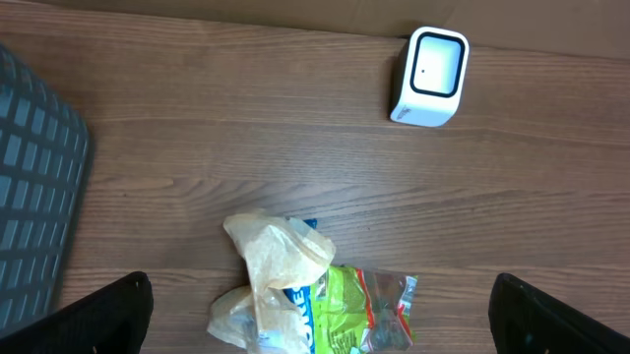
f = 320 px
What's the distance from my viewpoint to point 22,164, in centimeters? 29 centimeters.
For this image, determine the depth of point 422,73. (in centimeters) 45 centimeters.
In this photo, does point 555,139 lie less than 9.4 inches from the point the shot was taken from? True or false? False.
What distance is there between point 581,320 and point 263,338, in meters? 0.35 meters.
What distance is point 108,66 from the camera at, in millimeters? 470 millimeters.
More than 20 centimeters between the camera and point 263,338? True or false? True.
